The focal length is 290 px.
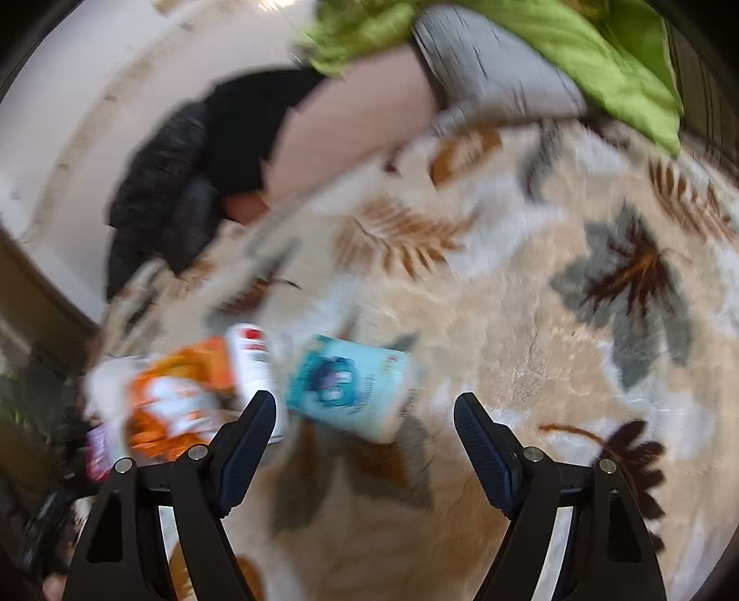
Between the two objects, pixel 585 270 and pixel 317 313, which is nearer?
pixel 585 270

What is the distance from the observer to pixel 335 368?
6.61 inches

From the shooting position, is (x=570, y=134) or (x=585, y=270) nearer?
(x=585, y=270)

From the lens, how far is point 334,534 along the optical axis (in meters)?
0.126

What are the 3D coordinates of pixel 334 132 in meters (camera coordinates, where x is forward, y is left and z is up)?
(0.422, 0.054, 0.330)

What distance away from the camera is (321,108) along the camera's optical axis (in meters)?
0.398

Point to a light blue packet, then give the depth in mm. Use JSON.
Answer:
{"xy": [351, 384], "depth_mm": 158}

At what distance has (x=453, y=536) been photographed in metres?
0.104

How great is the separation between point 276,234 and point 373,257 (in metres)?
0.198

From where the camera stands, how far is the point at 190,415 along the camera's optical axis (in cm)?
13.1

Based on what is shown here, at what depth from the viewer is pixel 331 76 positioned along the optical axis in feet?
1.242

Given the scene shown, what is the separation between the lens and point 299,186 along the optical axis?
468 mm

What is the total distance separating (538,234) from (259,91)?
1.840ft

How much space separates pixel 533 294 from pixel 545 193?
0.132 meters

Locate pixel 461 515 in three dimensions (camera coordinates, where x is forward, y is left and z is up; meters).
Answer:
(0.110, -0.048, -0.096)

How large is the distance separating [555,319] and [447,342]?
0.072 m

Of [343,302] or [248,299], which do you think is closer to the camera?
[343,302]

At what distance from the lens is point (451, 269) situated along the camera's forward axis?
20.7 cm
